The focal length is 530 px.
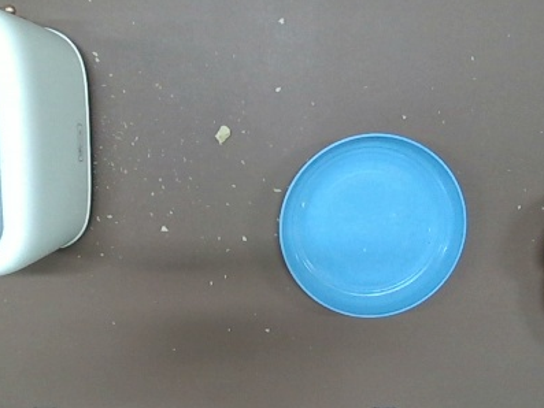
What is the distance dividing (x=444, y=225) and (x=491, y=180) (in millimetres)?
73

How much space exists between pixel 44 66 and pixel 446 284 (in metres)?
0.467

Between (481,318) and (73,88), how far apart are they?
1.653ft

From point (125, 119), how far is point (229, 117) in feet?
0.366

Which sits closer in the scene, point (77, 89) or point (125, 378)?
point (77, 89)

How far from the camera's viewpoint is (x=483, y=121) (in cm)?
57.8

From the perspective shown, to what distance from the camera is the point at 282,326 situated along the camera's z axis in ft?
1.974

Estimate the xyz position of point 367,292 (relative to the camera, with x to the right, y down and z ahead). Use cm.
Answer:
(10.6, 9.9, 59.3)

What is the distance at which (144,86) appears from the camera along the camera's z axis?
560mm

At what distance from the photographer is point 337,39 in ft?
1.840

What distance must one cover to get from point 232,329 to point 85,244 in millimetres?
190

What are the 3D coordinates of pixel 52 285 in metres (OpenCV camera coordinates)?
(-0.248, 0.092, 0.587)

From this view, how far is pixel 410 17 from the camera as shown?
22.06 inches

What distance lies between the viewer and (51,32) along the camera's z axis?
1.669ft

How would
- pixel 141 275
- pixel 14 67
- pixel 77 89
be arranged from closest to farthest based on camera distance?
pixel 14 67 → pixel 77 89 → pixel 141 275

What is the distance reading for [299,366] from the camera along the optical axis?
60.9 centimetres

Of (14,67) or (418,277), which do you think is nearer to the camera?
(14,67)

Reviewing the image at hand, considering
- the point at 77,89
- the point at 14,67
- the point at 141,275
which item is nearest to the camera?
the point at 14,67

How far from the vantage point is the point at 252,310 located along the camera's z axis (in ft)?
1.961

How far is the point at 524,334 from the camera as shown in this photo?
0.612 meters

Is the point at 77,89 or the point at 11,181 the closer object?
the point at 11,181

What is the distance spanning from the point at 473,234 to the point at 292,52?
0.921 feet

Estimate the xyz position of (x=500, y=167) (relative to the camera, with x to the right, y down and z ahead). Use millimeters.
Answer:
(248, -39, 586)
